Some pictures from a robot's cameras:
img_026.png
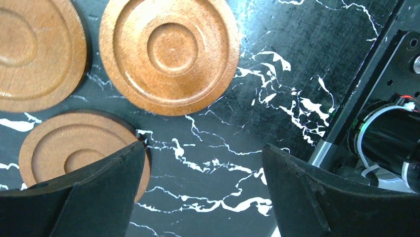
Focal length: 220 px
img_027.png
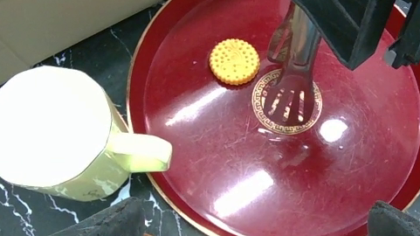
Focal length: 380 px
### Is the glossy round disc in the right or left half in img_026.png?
left

